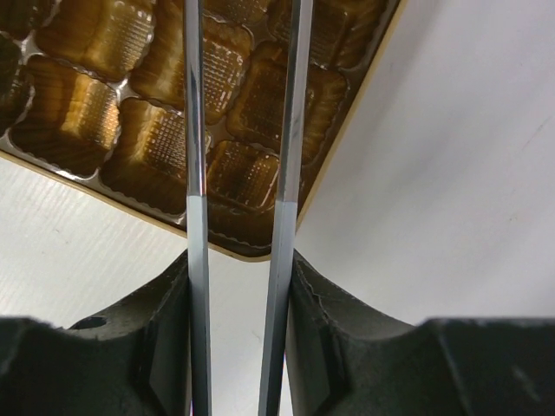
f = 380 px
1. Range to the surface at 100,46 (millimeters)?
186
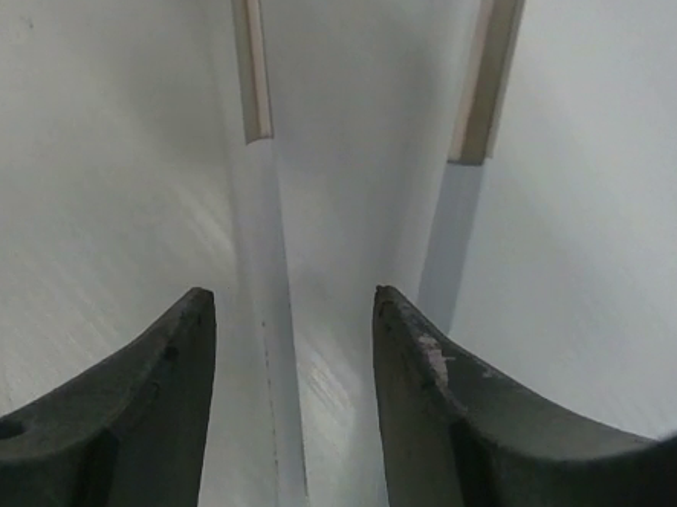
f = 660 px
2. Range to the surface at 243,322 (millimeters)?
175
